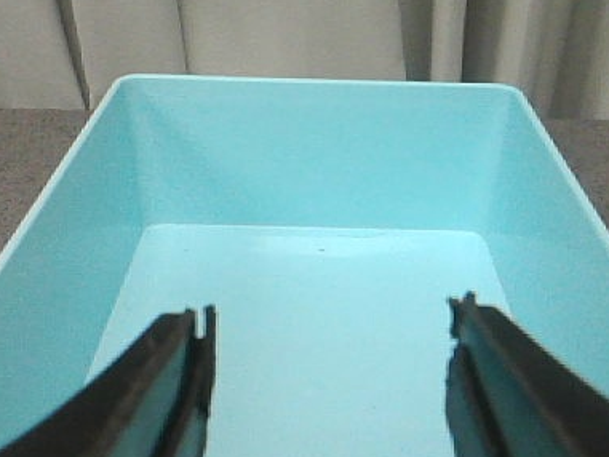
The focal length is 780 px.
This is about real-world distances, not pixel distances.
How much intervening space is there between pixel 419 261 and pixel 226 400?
159 millimetres

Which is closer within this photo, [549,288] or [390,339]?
[549,288]

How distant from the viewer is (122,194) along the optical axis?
1.477 ft

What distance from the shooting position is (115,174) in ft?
1.44

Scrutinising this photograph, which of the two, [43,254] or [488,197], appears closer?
[43,254]

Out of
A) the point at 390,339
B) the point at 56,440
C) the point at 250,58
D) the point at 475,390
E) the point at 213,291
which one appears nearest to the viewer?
the point at 56,440

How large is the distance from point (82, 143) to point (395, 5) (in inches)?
13.08

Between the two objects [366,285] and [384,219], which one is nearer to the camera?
[366,285]

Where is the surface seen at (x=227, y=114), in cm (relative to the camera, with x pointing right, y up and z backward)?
(-4.6, 6.9, -47.1)

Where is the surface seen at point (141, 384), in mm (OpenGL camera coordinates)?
(-19, -18, -94)

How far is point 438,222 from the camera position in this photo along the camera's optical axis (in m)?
0.50

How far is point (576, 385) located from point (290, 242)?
40.6cm

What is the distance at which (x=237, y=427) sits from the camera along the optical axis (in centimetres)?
36.2

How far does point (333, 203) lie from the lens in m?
0.50

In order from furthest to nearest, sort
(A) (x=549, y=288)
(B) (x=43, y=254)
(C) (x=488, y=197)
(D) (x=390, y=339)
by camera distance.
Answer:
(C) (x=488, y=197), (D) (x=390, y=339), (A) (x=549, y=288), (B) (x=43, y=254)

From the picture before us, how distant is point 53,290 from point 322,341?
0.14m

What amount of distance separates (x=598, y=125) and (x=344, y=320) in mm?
359

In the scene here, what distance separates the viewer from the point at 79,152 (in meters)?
0.38

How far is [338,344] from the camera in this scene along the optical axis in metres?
0.41

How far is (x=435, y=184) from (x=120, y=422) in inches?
16.48

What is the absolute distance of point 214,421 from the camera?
1.196ft

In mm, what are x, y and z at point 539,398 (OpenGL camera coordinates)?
(26, -19, -87)

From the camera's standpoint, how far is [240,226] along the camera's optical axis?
509mm
